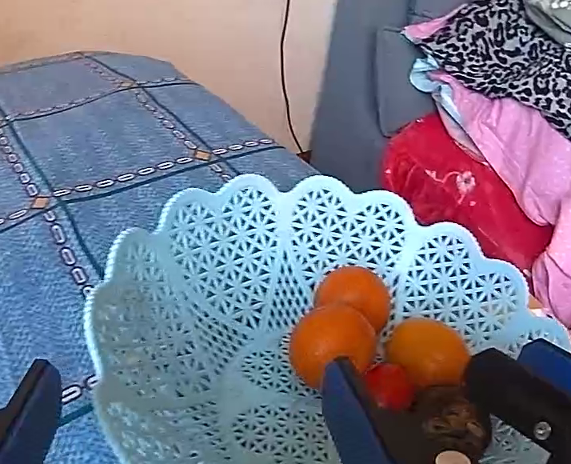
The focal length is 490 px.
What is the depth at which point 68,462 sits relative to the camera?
6.69 inches

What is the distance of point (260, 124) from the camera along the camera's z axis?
154.1cm

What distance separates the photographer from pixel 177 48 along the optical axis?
3.928ft

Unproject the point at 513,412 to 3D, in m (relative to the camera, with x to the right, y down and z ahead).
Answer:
(0.071, 0.053, 0.131)

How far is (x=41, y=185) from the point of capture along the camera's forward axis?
0.291m

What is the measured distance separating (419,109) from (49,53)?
102.7 cm

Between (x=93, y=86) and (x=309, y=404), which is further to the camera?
(x=93, y=86)

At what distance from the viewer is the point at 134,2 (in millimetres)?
1046

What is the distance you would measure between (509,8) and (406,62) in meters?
0.396

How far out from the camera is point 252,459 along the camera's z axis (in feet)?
0.598

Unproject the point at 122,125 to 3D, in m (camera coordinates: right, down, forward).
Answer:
(-0.126, -0.085, 0.364)

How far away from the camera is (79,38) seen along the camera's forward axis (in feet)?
3.321

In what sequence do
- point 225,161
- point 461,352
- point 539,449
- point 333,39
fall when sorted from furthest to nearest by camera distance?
point 333,39
point 225,161
point 461,352
point 539,449

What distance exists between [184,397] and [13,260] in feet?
0.436

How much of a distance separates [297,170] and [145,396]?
243 millimetres

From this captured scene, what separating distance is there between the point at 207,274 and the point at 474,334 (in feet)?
0.472

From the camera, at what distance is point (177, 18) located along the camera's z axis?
3.759 feet

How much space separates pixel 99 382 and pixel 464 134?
132.2cm

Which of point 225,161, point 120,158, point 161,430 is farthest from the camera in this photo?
point 225,161

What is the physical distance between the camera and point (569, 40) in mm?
1091

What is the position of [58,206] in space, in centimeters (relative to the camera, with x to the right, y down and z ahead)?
(-13.8, -1.6, 27.9)

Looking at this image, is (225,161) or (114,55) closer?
(225,161)

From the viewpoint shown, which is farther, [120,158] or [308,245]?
[120,158]
